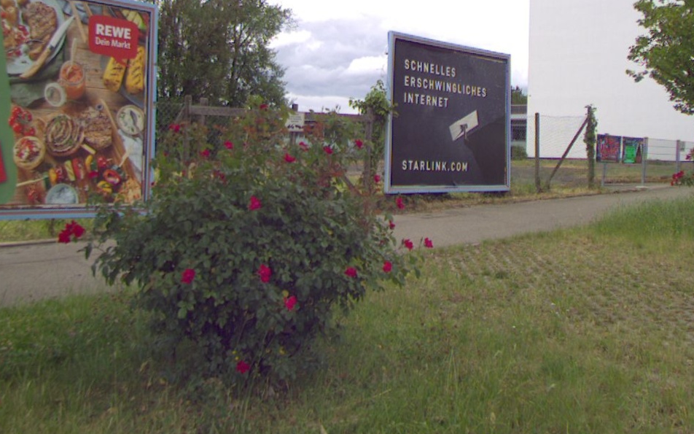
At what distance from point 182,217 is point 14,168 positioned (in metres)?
5.62

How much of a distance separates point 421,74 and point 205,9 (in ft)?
78.3

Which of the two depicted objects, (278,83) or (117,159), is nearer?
(117,159)

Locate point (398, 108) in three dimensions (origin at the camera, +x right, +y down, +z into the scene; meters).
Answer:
(0.91, -1.87, 12.83)

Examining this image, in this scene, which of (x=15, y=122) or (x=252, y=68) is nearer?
(x=15, y=122)

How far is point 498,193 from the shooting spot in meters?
15.3

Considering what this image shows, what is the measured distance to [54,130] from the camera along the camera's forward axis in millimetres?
8909

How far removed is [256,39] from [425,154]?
1092 inches

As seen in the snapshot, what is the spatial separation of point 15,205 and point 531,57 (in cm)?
4554

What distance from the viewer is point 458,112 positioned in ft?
46.5

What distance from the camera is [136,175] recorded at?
9.56m

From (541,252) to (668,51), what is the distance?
2086 centimetres

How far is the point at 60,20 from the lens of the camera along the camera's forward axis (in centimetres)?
882

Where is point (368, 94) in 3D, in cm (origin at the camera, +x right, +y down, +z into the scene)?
(38, -208, 1261)

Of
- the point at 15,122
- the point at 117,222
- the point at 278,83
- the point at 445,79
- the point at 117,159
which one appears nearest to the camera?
the point at 117,222

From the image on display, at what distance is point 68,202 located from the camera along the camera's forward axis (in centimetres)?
910

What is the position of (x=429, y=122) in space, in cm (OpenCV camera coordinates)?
(155, -172, 1364)

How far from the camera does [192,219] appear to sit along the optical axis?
13.3 feet

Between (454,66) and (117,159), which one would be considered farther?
(454,66)

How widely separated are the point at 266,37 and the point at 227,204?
3745cm

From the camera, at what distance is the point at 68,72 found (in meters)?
8.95

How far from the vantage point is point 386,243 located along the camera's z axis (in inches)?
367

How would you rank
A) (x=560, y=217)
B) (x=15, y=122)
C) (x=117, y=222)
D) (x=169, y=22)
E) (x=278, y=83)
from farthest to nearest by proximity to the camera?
(x=278, y=83) → (x=169, y=22) → (x=560, y=217) → (x=15, y=122) → (x=117, y=222)
